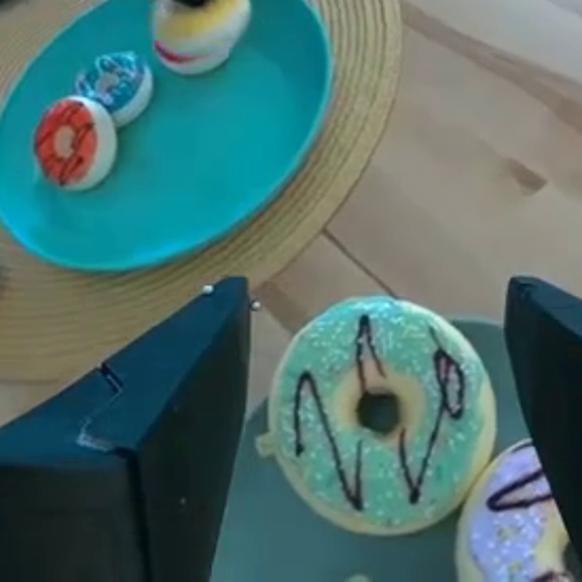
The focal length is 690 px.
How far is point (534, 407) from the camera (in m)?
0.095
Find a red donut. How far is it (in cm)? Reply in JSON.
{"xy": [70, 144], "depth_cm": 36.0}
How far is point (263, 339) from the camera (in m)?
0.313
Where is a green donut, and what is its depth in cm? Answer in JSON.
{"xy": [373, 409], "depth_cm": 25.6}
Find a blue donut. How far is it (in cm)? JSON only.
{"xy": [113, 83], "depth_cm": 39.1}
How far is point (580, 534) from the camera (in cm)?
8.4
